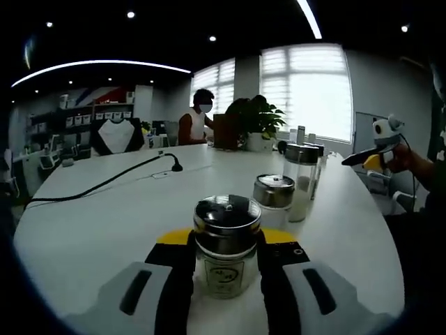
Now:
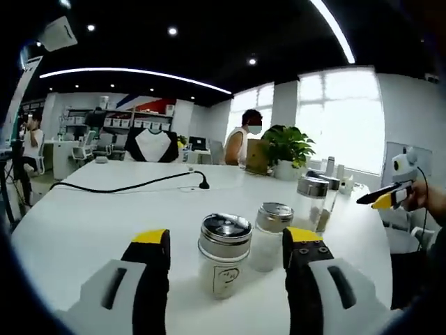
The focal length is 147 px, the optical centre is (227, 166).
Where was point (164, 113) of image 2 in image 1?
[124, 101]
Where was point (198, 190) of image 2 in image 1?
[171, 174]
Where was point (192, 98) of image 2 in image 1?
[151, 81]
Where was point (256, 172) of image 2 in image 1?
[225, 147]
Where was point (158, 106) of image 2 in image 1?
[117, 95]
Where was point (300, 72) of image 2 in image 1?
[262, 46]
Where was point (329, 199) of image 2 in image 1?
[318, 166]
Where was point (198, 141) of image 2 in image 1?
[162, 125]
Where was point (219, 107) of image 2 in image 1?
[179, 87]
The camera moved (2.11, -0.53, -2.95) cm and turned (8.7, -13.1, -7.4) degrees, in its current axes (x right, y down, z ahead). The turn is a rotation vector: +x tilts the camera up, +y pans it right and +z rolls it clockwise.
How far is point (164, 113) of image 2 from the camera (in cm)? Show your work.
Match in image 1: (124, 101)
Lens distortion: too large to triangulate
Depth ≈ 444.0 cm
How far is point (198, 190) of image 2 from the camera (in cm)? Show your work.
Match in image 1: (171, 174)
Lens distortion: small
Without the rotation = (171, 174) rotated by (-8.7, 13.1, 7.4) degrees = (204, 191)
Shift in x = 204 − 198 = 6 px, too small to triangulate
Depth ≈ 47.0 cm
